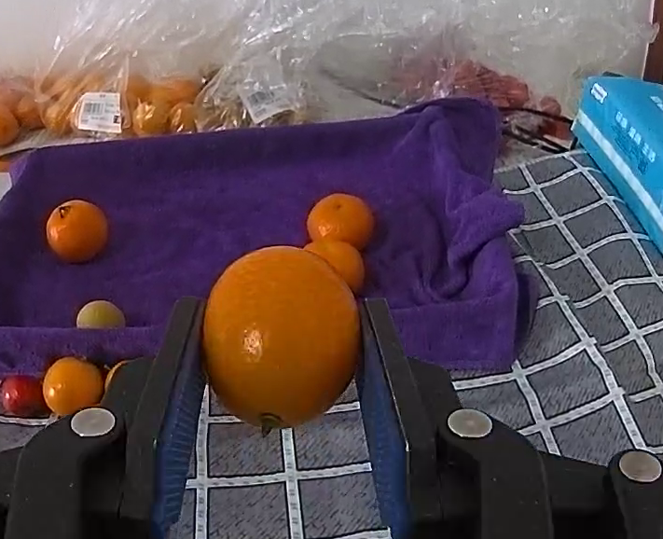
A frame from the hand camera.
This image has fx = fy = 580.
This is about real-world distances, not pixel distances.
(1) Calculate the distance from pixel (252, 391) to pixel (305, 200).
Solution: The segment joining pixel (252, 391) and pixel (305, 200) has a length of 12.7 inches.
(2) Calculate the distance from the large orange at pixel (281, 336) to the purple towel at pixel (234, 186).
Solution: The segment joining the large orange at pixel (281, 336) and the purple towel at pixel (234, 186) has a length of 13.6 inches.
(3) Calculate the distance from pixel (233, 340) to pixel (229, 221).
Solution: The segment joining pixel (233, 340) and pixel (229, 221) has a length of 12.1 inches.
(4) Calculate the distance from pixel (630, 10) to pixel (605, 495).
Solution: The segment joining pixel (630, 10) and pixel (605, 495) has a length of 20.9 inches.
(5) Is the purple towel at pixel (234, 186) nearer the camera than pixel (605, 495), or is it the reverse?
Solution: Looking at the purple towel at pixel (234, 186) and pixel (605, 495), what sits nearer the lens is pixel (605, 495).
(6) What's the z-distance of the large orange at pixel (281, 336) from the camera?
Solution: Looking through the camera, the large orange at pixel (281, 336) is about 4.0 inches away.
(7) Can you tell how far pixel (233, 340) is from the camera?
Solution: The distance between the lens and pixel (233, 340) is 4.0 inches.
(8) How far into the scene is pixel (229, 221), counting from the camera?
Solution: The camera is separated from pixel (229, 221) by 15.7 inches.
